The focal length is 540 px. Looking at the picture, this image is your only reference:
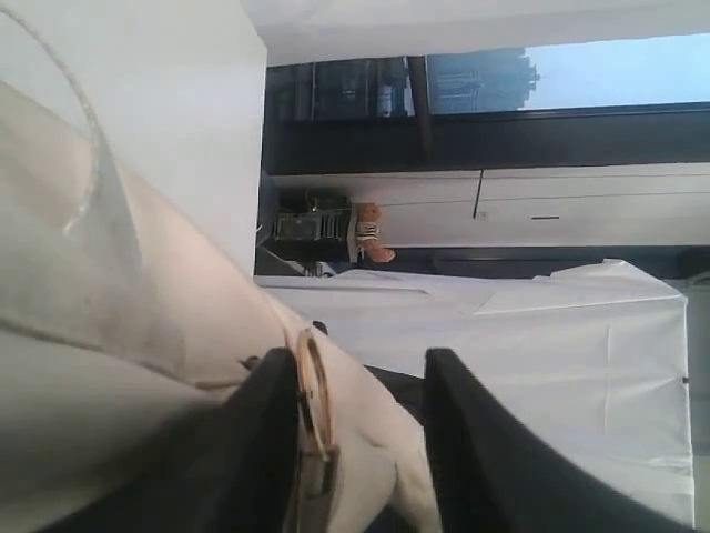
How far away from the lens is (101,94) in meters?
0.349

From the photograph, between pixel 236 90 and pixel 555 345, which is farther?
pixel 555 345

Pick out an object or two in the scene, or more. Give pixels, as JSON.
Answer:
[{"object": "zip ring", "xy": [312, 389]}]

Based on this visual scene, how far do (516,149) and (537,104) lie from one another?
160 millimetres

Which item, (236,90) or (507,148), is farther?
(507,148)

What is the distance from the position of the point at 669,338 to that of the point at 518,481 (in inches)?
78.31

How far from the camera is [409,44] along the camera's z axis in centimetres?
66.4

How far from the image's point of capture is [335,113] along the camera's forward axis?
2.067m

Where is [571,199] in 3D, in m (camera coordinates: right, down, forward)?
(0.862, -0.168, 2.164)

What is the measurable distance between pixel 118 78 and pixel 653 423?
1861 mm

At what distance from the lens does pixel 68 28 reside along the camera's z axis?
32.0cm

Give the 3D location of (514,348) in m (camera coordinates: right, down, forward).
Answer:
(0.528, 0.348, 1.797)

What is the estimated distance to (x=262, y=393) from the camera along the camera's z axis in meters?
0.094

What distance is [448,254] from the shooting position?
296.2 centimetres

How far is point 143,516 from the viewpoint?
61 millimetres

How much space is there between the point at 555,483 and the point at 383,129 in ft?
6.553

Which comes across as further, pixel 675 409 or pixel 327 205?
pixel 327 205

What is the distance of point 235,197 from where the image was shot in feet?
1.825
